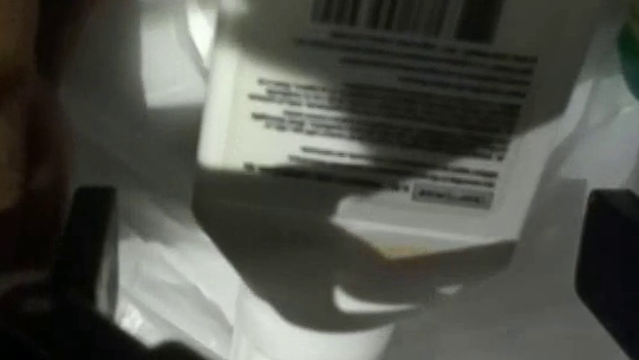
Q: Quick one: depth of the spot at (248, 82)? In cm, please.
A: 12.9 cm
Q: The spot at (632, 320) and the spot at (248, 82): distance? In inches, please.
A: 3.0 in
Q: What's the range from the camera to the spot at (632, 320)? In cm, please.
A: 15.3 cm
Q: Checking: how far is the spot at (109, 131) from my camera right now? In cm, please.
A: 16.3 cm
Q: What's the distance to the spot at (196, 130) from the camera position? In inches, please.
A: 6.6 in
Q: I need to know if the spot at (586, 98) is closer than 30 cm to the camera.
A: yes
